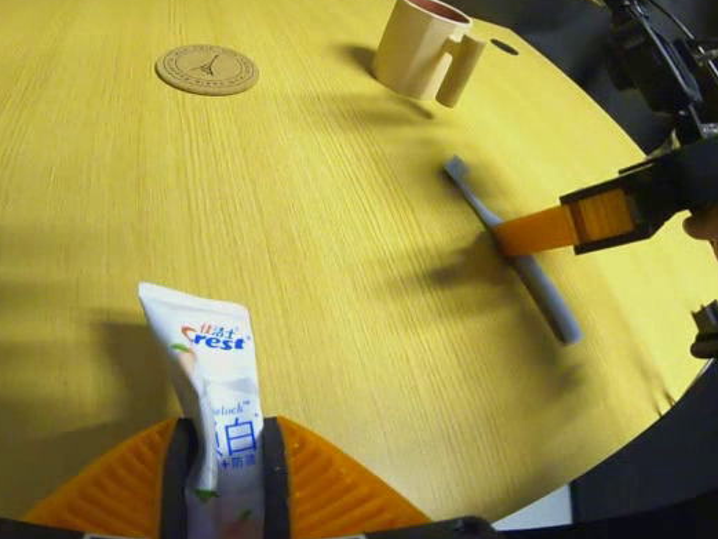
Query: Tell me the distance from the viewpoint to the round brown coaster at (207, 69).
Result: It's 327mm away.
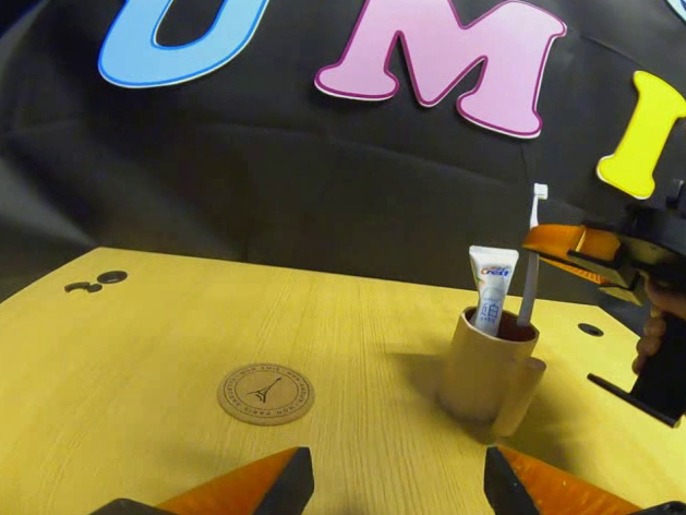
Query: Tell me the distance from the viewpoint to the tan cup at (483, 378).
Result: It's 262mm away.
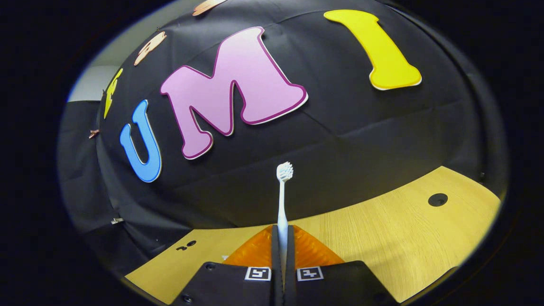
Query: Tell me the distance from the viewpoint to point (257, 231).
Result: It's 429mm away.
